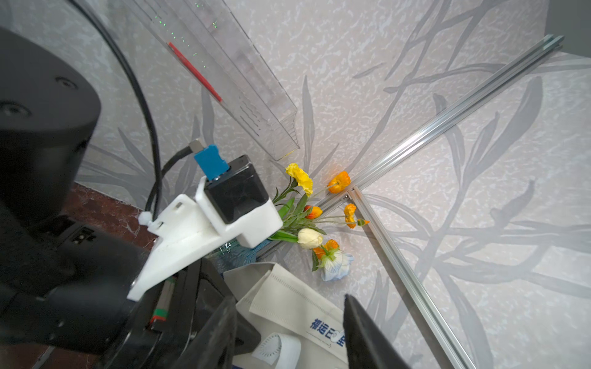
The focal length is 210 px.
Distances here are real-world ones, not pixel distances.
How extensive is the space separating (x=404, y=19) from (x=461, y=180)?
35.1 centimetres

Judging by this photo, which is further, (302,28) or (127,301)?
(302,28)

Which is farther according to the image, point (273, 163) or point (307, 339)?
point (273, 163)

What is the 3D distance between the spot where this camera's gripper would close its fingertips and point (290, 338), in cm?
11.1

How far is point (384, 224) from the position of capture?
1.791 feet

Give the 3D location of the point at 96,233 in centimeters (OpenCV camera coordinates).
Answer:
(-11.8, 2.7, 12.7)

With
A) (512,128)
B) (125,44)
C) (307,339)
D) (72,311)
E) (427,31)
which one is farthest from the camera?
(512,128)

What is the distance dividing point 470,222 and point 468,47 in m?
0.364

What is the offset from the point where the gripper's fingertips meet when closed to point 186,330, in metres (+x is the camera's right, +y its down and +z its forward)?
(-0.055, 0.022, 0.015)

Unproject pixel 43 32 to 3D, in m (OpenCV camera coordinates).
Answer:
(-0.355, -0.208, 0.300)

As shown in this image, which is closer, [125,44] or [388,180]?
[125,44]

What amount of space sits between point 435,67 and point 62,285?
2.157 ft

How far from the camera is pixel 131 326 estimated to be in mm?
99

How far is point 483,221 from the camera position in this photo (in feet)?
1.410

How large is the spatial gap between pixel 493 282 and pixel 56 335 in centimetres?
57.8

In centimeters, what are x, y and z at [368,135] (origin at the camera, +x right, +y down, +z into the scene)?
(21.3, -12.6, 55.1)

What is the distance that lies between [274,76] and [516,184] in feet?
1.751

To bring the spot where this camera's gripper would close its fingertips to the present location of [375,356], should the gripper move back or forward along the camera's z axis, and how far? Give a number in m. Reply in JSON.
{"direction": "back", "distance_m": 0.033}

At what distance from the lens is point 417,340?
0.408 m

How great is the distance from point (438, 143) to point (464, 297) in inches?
13.72

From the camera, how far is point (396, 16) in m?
0.397

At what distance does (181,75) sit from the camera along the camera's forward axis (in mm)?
374

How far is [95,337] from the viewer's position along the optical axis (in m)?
0.110

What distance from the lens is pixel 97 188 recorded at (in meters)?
0.456

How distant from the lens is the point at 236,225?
122 millimetres

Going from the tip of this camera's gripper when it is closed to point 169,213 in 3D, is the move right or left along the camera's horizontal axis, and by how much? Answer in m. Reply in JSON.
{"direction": "left", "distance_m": 0.073}

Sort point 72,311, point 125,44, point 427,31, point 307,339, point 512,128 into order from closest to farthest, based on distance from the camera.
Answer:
point 72,311 < point 307,339 < point 125,44 < point 427,31 < point 512,128
